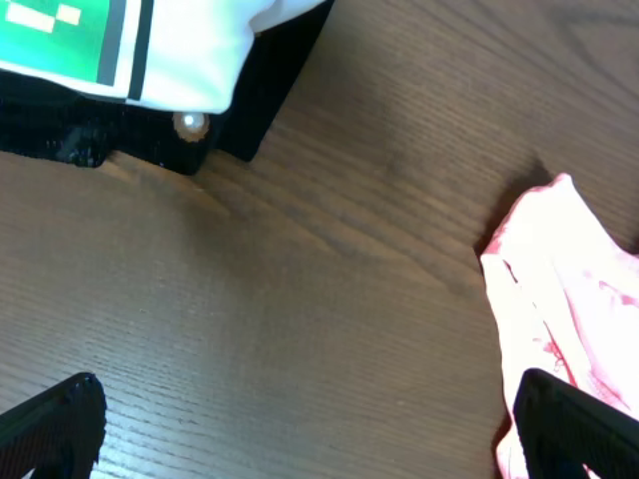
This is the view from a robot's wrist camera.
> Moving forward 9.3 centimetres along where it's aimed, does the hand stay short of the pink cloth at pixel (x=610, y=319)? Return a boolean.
true
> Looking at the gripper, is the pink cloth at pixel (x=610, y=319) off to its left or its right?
From what I can see, right.
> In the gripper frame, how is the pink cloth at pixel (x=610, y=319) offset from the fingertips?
It's 23.5 centimetres to the right, 12.6 centimetres down and 19.6 centimetres forward.
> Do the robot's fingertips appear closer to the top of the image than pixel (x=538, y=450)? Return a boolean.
True.
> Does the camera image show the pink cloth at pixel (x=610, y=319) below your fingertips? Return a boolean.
False.
